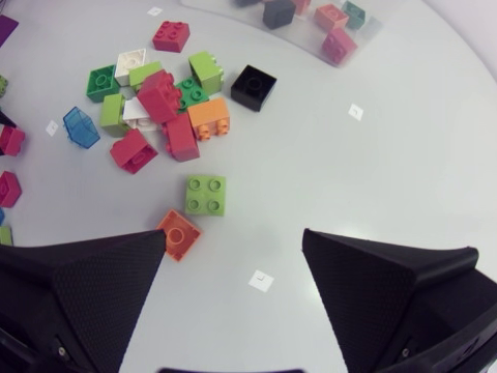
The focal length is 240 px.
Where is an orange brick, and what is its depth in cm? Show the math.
Pixel: (179, 235)
Edges: (159, 221), (190, 248)
Apparent size = √((190 - 159)² + (248 - 221)²) = 41 px
True size ≈ 3.2 cm
Depth = focal length × true size / apparent size = 240 × 3.2 / 41 = 18.7 cm
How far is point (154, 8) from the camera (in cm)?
24.7
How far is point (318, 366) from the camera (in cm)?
17.3
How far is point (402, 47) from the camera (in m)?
0.252
